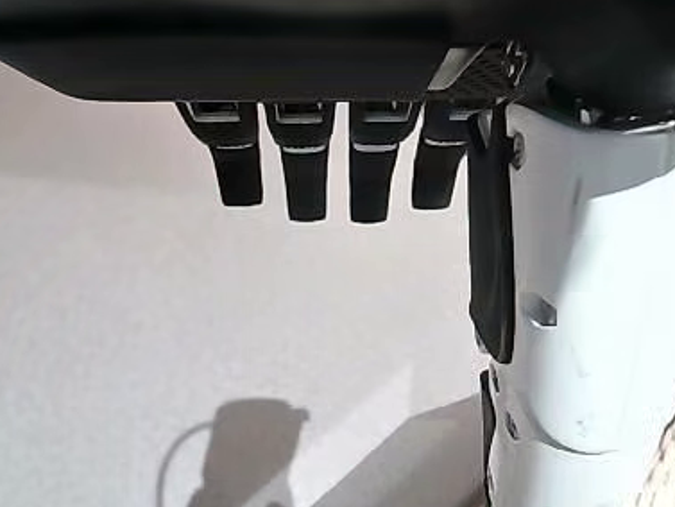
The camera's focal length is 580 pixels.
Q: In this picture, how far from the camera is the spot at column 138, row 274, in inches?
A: 27 in.
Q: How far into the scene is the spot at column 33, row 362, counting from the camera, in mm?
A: 616 mm.
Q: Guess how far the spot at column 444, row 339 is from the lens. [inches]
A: 28 in.
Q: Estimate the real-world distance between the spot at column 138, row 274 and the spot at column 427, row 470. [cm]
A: 40 cm.
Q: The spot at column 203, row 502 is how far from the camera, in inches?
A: 23 in.
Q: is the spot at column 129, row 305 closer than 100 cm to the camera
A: Yes.
